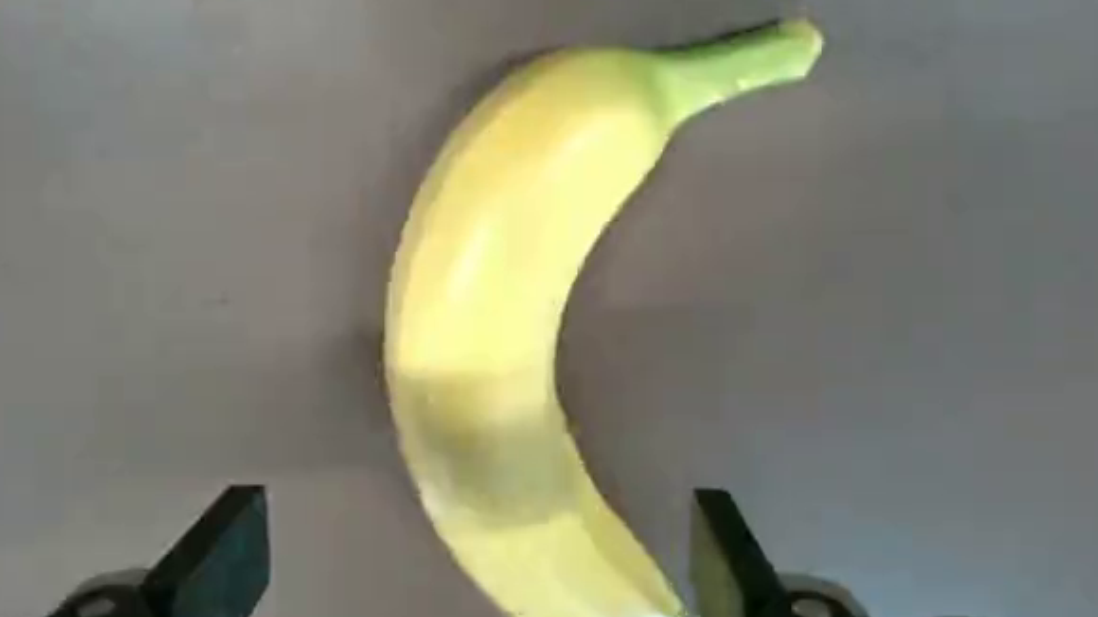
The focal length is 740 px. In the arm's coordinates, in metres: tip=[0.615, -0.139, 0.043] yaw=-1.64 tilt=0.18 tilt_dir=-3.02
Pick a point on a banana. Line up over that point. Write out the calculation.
Banana: at (546, 158)
Where the gripper would land: (485, 458)
Error right in the picture ≈ 0.014 m
Error up in the picture ≈ 0.070 m
Picture right, in the arm's axes = (cos(yaw), sin(yaw)) = (cos(-1.64), sin(-1.64)) = (-0.069, -0.998)
Picture up, in the arm's axes = (-sin(yaw), cos(yaw)) = (0.998, -0.069)
Move = error right × picture right + error up × picture up = 0.014 × (-0.069, -0.998) + 0.070 × (0.998, -0.069) = (0.069, -0.019) m
Target = tip + move = (0.615, -0.139) + (0.069, -0.019) = (0.684, -0.158) m
Distance to move = √(0.069² + (-0.019)²) = 0.072 m
Lined up to begin with (within 0.02 m)? 0.072 ≥ 0.02, so no
